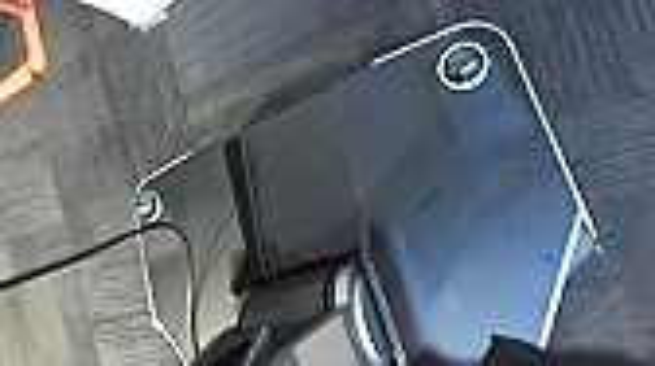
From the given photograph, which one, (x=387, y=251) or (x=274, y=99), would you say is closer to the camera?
(x=387, y=251)

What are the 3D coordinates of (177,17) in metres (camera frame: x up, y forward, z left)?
(0.444, 0.892, 0.370)

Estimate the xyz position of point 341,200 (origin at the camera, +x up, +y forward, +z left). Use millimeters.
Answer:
(-20, 480, -32)

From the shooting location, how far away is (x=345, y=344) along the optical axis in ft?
1.068

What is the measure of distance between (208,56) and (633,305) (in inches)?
38.89

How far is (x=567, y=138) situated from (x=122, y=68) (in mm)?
1099

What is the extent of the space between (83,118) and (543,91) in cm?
121.8

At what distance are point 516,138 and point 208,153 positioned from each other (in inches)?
17.15

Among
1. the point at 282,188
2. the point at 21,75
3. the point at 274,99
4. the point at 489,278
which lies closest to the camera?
the point at 489,278

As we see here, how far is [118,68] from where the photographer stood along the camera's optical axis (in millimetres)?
985

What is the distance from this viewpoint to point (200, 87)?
0.872m

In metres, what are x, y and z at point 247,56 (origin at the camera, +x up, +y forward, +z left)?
(0.310, 0.813, 0.169)

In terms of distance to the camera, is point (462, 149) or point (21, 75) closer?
point (462, 149)

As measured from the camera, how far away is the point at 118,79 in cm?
98.7

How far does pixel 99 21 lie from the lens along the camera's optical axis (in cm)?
101.1

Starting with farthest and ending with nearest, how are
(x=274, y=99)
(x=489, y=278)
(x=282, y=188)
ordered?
(x=274, y=99) > (x=282, y=188) > (x=489, y=278)

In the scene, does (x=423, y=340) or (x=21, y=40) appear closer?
(x=423, y=340)

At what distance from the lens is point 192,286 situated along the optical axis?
0.554m

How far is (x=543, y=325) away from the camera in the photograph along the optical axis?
0.348 m

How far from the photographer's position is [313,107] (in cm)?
52.2

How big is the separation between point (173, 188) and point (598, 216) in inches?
28.01

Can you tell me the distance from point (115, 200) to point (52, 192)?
0.307m

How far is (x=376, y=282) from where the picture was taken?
39.1 centimetres
